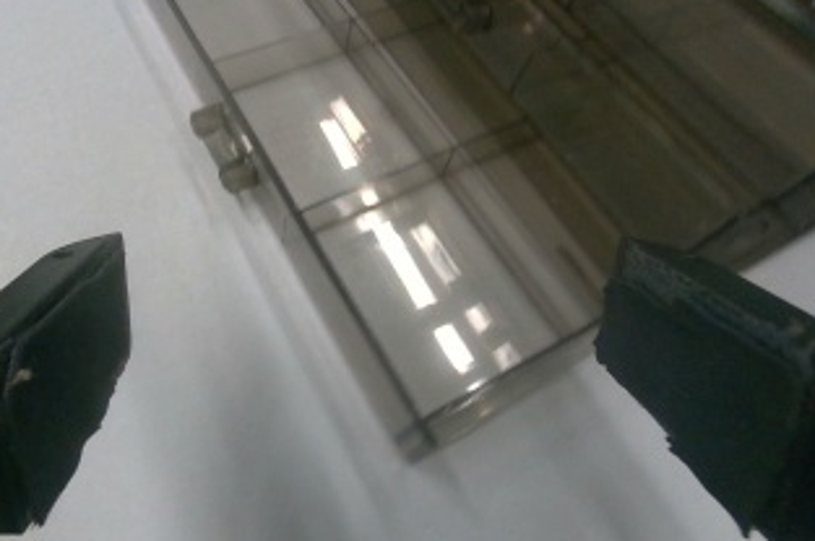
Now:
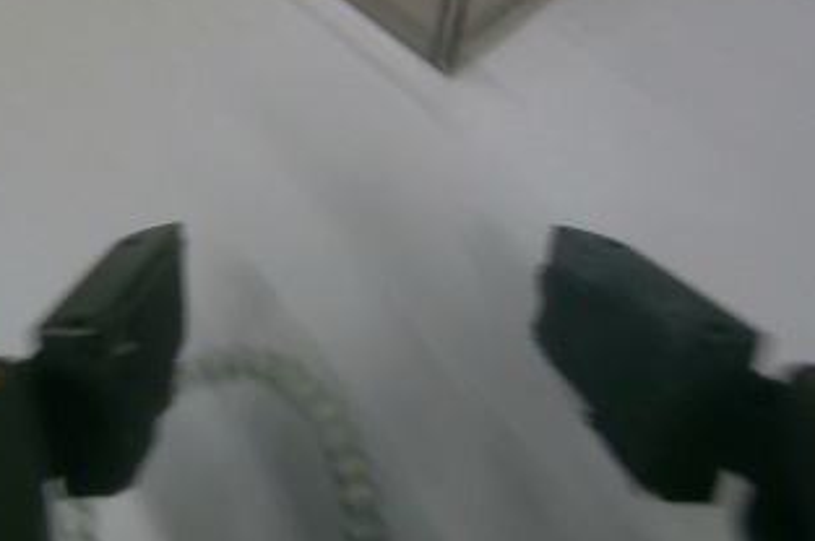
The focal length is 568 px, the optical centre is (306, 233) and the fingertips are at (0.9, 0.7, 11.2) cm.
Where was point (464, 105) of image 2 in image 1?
[414, 508]
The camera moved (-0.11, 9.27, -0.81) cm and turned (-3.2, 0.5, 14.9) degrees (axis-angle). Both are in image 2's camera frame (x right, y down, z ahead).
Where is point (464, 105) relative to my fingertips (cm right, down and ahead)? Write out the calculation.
Same point in image 1: (414, 508)
Lens distortion: small
Corrected for the turn = (414, 508) rotated by (3.2, -0.5, -14.9) degrees = (468, 435)
Shift in y = 435 - 105 = 330 px
Pixels from centre = 435 - 233 = 202 px
Depth = (focal length × move down - pixels from centre × move ahead) / shift = (568 × 9.27 - 202 × (-0.81)) / 330 = (5265.36 - (-163.62)) / 330 = 5428.98 / 330 = 16.5 cm
Right of the camera = (x - centre x) × depth / focal length = (464 - 306) × 16.5 / 568 = 4.6 cm
Down from the camera = (y - centre y) × depth / focal length = (105 - 233) × 16.5 / 568 = -3.7 cm
Offset = (right, down, depth) - fingertips = (4.6, -3.7, 16.5) - (0.9, 0.7, 11.2) = (3.7, -4.4, 5.3) cm
Between the fingers? no
